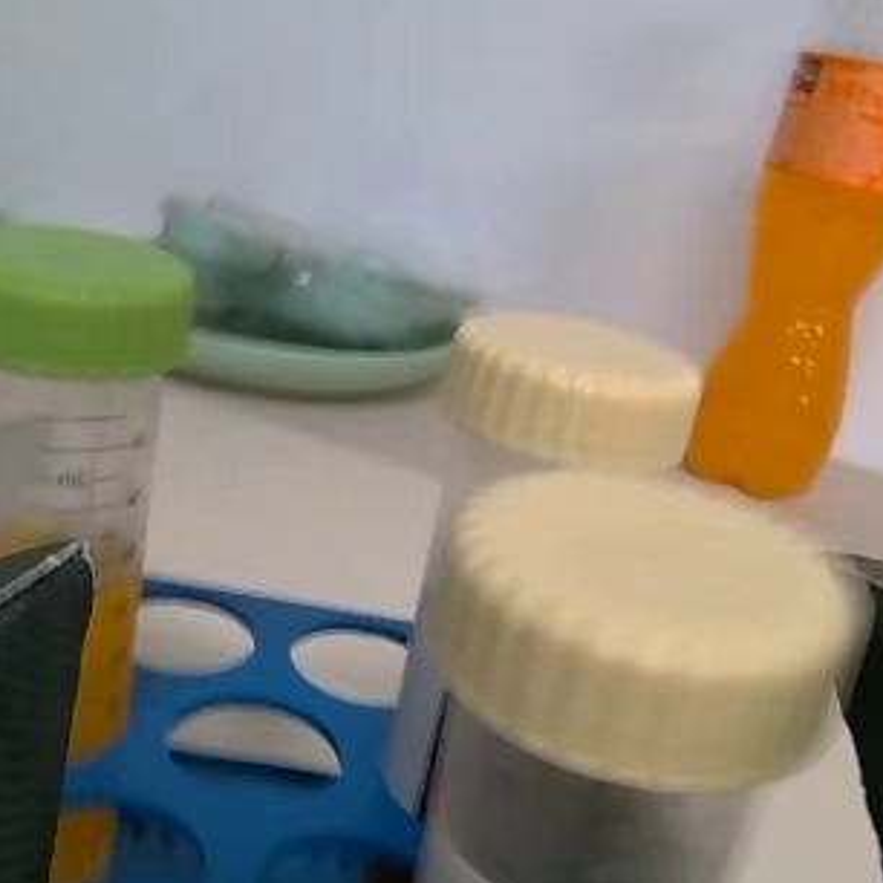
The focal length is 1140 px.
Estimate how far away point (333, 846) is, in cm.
15.9
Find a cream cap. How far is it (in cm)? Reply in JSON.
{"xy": [636, 630], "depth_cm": 7.7}
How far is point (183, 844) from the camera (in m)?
0.156
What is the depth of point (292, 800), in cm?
16.4
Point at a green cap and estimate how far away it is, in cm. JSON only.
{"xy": [53, 301], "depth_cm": 13.6}
